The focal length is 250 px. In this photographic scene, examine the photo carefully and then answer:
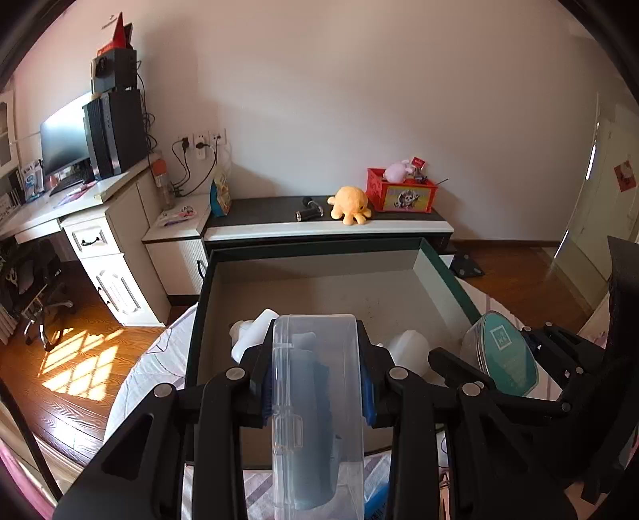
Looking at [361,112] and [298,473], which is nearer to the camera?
[298,473]

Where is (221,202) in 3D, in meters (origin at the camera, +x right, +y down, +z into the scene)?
(-0.424, -0.277, 1.045)

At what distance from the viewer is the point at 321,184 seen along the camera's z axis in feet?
4.07

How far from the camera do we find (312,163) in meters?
1.17

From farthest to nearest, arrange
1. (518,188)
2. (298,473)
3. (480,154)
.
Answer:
(518,188)
(480,154)
(298,473)

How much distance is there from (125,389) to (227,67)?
1.21 m

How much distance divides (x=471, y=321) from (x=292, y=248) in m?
0.22

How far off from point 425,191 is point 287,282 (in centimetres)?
106.4

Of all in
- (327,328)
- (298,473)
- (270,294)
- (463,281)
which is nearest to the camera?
(298,473)

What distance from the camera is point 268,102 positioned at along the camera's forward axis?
94.6 centimetres

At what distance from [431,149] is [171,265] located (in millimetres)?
1474

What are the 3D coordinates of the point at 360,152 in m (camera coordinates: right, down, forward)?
(0.235, -0.566, 1.155)

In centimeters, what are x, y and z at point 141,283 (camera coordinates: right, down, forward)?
(-74.3, 8.3, 86.5)

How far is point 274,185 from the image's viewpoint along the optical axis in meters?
1.21

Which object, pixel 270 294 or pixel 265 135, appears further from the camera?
pixel 265 135

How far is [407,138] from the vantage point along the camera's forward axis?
3.688 feet

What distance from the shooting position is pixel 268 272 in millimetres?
302

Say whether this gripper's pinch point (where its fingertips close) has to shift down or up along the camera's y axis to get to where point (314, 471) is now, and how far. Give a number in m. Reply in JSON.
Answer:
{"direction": "down", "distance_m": 0.040}

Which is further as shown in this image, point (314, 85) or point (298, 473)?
point (314, 85)

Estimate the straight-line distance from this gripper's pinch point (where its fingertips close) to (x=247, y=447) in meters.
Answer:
0.13

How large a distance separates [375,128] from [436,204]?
0.64 m

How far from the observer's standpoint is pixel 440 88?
3.097ft

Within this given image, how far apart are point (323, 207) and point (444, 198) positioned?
32.86 inches

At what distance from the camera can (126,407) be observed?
0.16 m

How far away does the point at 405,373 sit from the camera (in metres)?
0.08

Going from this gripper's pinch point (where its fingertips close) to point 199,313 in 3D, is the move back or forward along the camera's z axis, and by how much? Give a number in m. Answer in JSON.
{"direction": "forward", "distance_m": 0.077}

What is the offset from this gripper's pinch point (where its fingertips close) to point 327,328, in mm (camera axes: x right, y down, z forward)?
(6, -7, -27)
